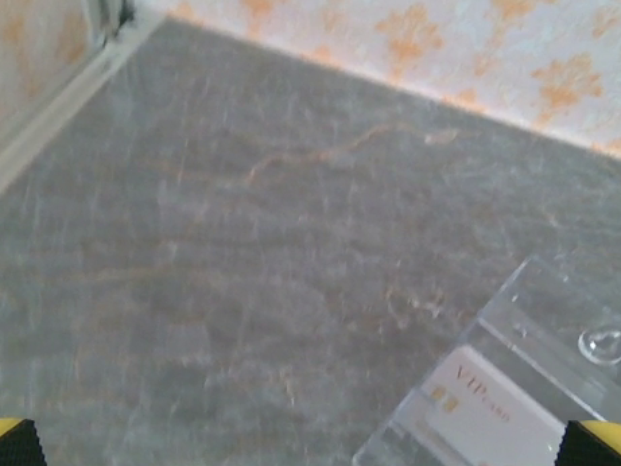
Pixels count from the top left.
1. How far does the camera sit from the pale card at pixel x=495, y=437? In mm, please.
Around 242 mm
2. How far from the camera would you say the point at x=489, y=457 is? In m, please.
Around 0.246 m
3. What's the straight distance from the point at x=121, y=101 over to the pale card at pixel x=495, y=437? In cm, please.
Around 35.6 cm
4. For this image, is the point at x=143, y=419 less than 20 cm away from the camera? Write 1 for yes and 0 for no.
0
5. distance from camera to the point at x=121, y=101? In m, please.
Around 0.420 m
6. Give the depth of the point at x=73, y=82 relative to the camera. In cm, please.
Around 45.6 cm
